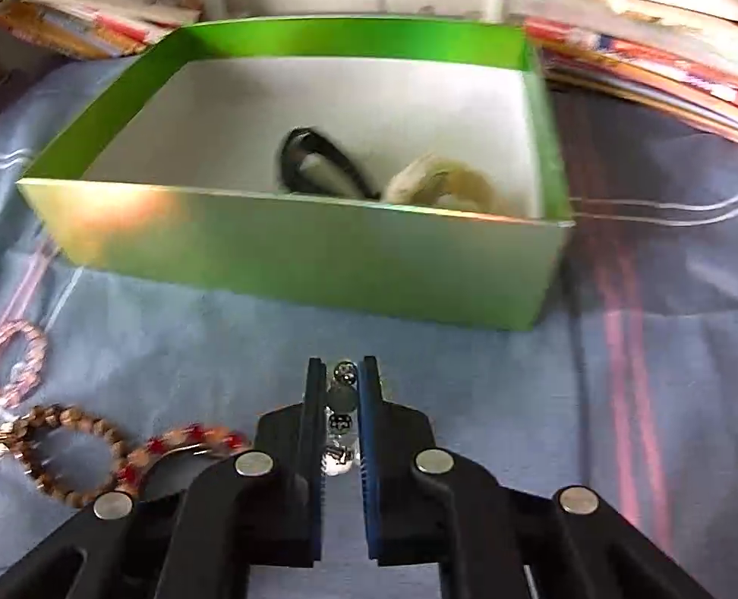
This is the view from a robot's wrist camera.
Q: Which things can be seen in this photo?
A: Gripper jaws, beaded bracelets, an open box, cloth, stacked books or papers
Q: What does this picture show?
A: A black gripper holds a beaded item over a blue-grey cloth, with more bracelets to the left and an open green box ahead containing a dark item and a pale one.
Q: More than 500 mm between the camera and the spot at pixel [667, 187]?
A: nope
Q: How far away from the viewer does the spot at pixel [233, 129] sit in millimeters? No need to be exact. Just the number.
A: 329
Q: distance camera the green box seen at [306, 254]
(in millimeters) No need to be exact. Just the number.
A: 198
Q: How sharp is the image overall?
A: It is somewhat soft and blurry, especially toward the back.
